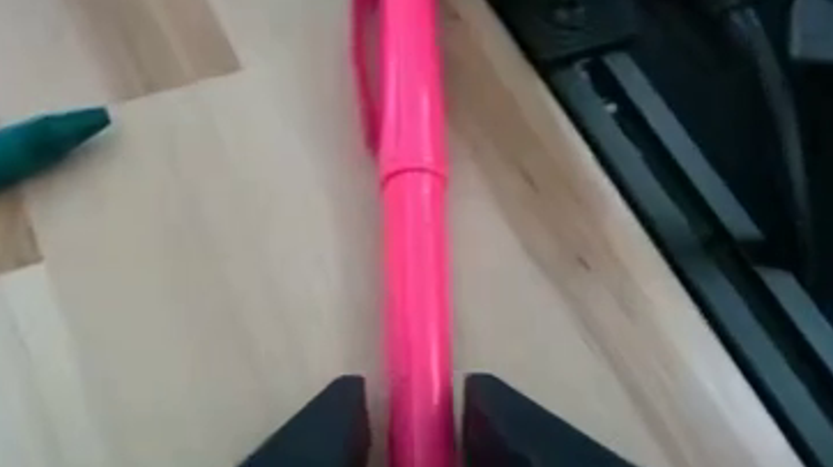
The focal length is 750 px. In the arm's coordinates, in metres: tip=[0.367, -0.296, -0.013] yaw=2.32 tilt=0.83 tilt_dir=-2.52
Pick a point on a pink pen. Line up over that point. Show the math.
Pink pen: at (399, 162)
Where the gripper would land: (416, 413)
Offset right in the image ~ -0.007 m
Offset up in the image ~ 0.028 m
Image right, in the arm's axes = (cos(yaw), sin(yaw)) = (cos(2.32), sin(2.32)) = (-0.681, 0.732)
Image up, in the arm's axes = (-sin(yaw), cos(yaw)) = (-0.732, -0.681)
Move = offset right * image right + offset up * image up = -0.007 * (-0.681, 0.732) + 0.028 * (-0.732, -0.681) = (-0.016, -0.024) m
New position = tip + move = (0.367, -0.296) + (-0.016, -0.024) = (0.351, -0.320) m
Length of the move = sqrt((-0.016)**2 + (-0.024)**2) = 0.029 m
Lined up already (within 0.02 m)? 0.029 >= 0.02, so no
